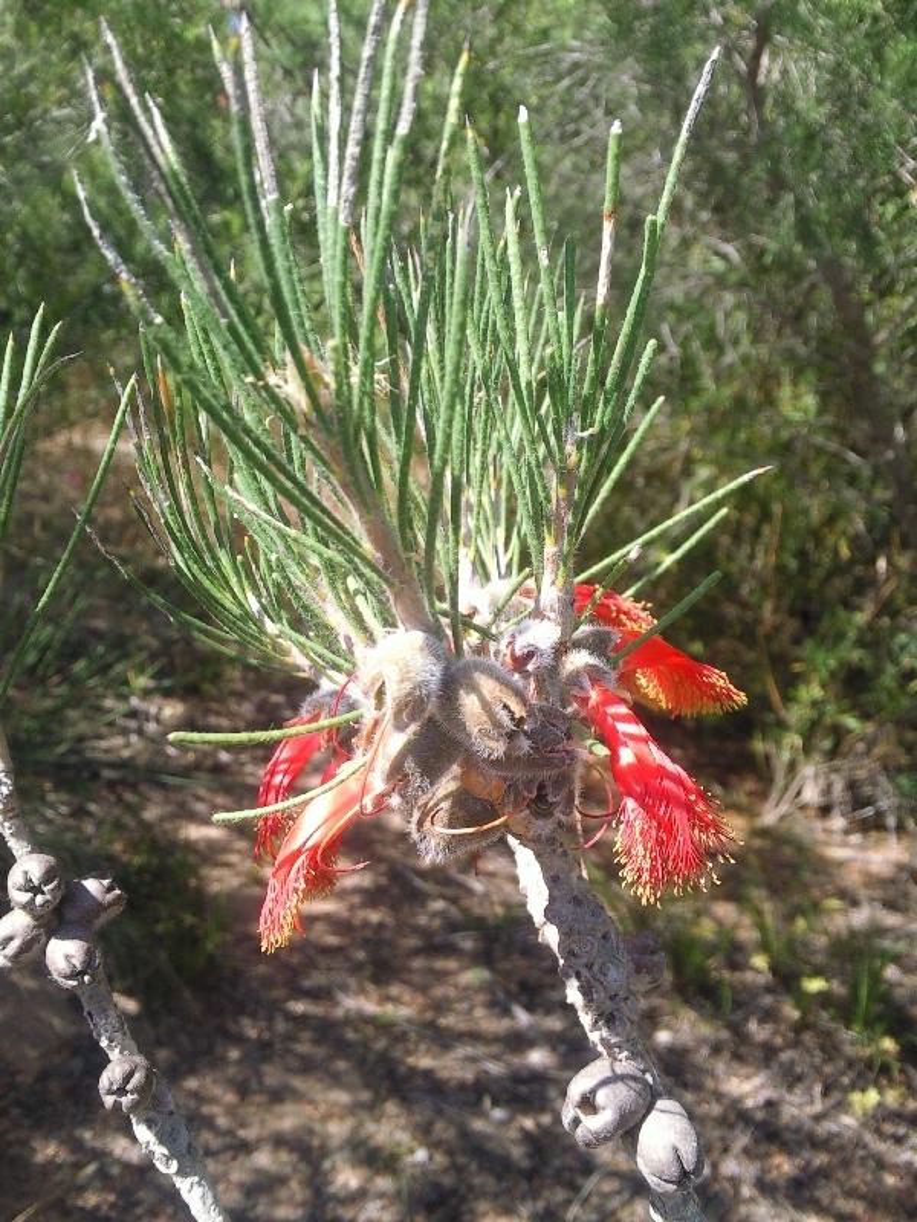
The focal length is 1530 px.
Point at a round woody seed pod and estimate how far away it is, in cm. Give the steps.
Position in the image: (668, 1149)
Edge pixels: (664, 1099), (673, 1192)
Size in the image = sqrt((673 - 664)^2 + (1192 - 1099)^2) = 93 px
True size ≈ 1.4 cm
Distance from the camera = focal length * true size / size in the image = 1530 * 1.4 / 93 = 23.0 cm
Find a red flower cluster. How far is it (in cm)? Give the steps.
Position in the image: (636, 773)
Edge pixels: (255, 842), (742, 700)
Size in the image = sqrt((742 - 255)^2 + (842 - 700)^2) = 507 px
True size ≈ 7.5 cm
Distance from the camera = focal length * true size / size in the image = 1530 * 7.5 / 507 = 22.6 cm
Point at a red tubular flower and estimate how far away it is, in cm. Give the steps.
Position in the image: (654, 805)
Edge pixels: (599, 685), (690, 886)
Size in the image = sqrt((690 - 599)^2 + (886 - 685)^2) = 221 px
True size ≈ 3.2 cm
Distance from the camera = focal length * true size / size in the image = 1530 * 3.2 / 221 = 22.2 cm
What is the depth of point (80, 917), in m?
0.230
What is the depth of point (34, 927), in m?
0.225
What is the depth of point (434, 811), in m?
0.207
